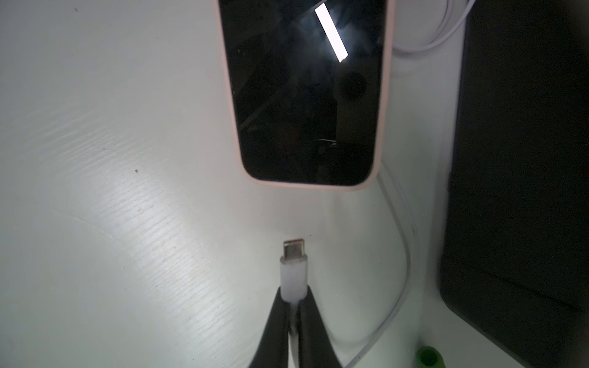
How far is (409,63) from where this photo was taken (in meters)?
0.184

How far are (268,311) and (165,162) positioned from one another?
0.420 ft

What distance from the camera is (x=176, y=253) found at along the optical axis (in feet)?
0.479

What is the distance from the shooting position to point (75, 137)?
134 millimetres

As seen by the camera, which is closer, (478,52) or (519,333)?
(519,333)

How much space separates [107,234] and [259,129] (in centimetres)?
12.8

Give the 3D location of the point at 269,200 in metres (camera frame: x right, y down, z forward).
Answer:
(-0.017, 0.014, 0.159)

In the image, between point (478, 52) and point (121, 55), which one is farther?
point (478, 52)

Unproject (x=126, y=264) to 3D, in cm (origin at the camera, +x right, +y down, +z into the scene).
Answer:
(-11.2, 5.3, 14.0)

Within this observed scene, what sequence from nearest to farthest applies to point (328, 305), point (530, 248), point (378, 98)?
point (378, 98)
point (530, 248)
point (328, 305)

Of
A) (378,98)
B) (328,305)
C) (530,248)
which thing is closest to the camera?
(378,98)

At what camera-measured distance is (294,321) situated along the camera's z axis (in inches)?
3.14

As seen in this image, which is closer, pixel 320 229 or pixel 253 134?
pixel 253 134

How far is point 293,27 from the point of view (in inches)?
3.26

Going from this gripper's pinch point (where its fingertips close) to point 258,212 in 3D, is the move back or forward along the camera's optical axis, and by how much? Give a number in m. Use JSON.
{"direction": "forward", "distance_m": 0.062}

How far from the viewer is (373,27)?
77 mm

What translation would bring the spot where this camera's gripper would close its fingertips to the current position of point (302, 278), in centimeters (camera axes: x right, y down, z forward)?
(0.3, -1.5, -1.5)

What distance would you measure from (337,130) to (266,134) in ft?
0.107

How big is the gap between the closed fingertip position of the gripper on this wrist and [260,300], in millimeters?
76

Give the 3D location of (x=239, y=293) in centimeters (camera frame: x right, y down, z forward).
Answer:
(-3.9, 7.9, 15.5)

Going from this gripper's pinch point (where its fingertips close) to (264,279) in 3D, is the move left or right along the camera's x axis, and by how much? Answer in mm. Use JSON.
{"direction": "left", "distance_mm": 21}

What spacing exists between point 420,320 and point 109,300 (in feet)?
0.816

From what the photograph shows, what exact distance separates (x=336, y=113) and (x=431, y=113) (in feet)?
0.501

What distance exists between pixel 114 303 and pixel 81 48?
15.8 cm

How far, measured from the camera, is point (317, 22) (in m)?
0.081

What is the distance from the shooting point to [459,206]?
0.173 meters

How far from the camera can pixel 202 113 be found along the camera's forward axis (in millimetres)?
149
